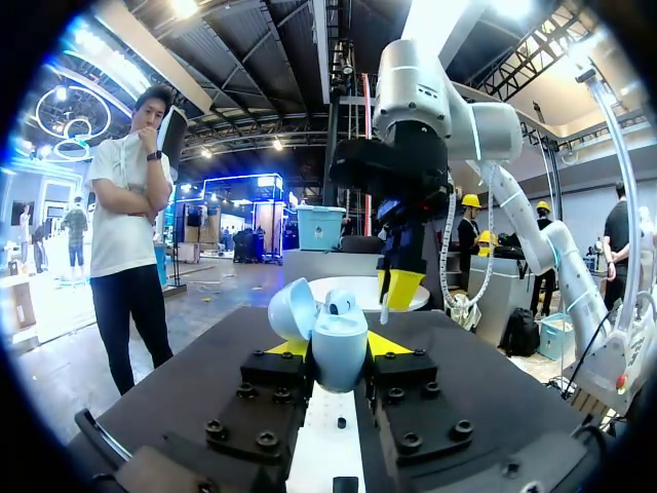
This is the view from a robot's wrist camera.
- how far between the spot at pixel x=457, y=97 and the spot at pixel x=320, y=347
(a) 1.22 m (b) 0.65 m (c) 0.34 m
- (c)
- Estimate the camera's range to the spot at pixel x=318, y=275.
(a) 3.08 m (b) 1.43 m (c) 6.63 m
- (b)
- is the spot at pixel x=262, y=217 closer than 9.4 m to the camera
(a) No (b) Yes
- (b)
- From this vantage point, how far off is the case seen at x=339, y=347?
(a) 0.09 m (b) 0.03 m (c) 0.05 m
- (a)
